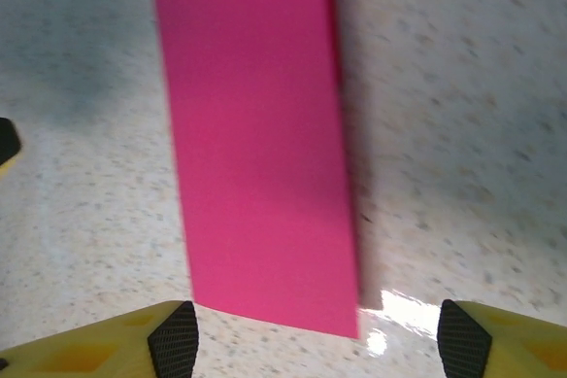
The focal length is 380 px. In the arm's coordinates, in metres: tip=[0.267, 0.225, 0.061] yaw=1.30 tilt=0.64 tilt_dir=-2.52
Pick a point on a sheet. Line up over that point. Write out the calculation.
Sheet: pixel (257, 135)
Where the gripper would land: (391, 263)
Error right in the picture ≈ -0.057 m
Error up in the picture ≈ 0.049 m
Picture right, in the arm's axes = (cos(yaw), sin(yaw)) = (cos(1.30), sin(1.30)) = (0.267, 0.964)
Picture up, in the arm's axes = (-sin(yaw), cos(yaw)) = (-0.964, 0.267)
Move = error right × picture right + error up × picture up = -0.057 × (0.267, 0.964) + 0.049 × (-0.964, 0.267) = (-0.062, -0.042) m
New position = tip + move = (0.267, 0.225) + (-0.062, -0.042) = (0.205, 0.183) m
Length of the move = √((-0.062)² + (-0.042)²) = 0.075 m
Lined up already (within 0.02 m)? 0.075 ≥ 0.02, so no
